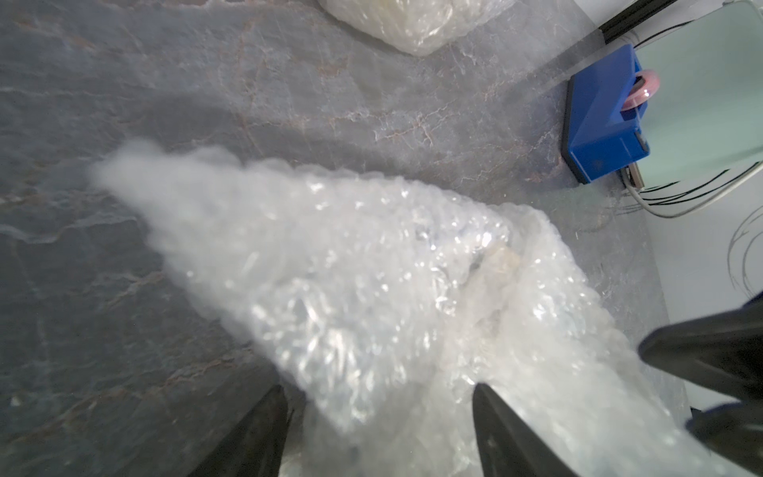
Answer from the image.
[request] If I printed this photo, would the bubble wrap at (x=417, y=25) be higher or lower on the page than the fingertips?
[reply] higher
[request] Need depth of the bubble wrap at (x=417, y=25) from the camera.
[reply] 120 millimetres
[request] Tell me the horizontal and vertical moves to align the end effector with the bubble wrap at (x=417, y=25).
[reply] right 17 millimetres / up 114 millimetres
